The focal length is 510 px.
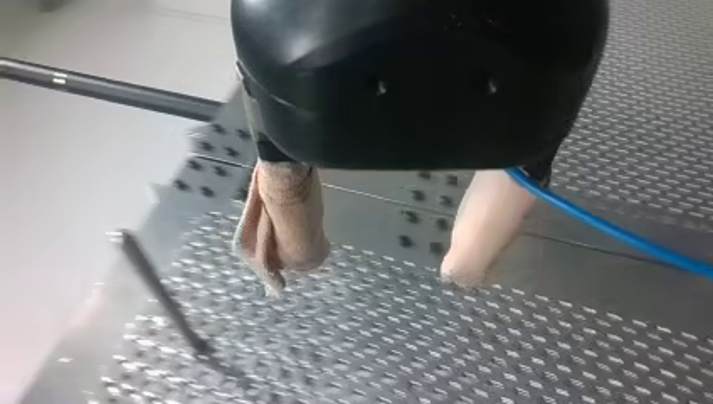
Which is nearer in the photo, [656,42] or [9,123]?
[656,42]

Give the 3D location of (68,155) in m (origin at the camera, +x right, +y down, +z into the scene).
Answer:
(-0.869, -0.184, 1.516)

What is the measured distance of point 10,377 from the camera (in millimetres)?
1097

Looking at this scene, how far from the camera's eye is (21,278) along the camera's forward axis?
1263mm

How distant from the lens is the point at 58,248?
1.317 meters

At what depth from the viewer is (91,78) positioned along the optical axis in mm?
695

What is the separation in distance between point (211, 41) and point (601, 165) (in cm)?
160.7

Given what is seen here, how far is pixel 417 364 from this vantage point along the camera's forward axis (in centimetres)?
41.7

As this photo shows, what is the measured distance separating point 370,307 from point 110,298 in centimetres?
23.1

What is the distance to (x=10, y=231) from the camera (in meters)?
1.354

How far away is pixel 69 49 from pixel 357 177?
1.707 m

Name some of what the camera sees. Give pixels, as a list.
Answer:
- cable (606,231)

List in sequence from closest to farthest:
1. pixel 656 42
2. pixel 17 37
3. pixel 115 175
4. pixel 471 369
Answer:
pixel 471 369
pixel 656 42
pixel 115 175
pixel 17 37

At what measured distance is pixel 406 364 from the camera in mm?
414

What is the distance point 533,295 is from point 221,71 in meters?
1.520

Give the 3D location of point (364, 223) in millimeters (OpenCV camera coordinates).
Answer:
(2, 5, 504)

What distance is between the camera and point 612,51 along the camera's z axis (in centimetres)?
67.8

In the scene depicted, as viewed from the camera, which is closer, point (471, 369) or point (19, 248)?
point (471, 369)
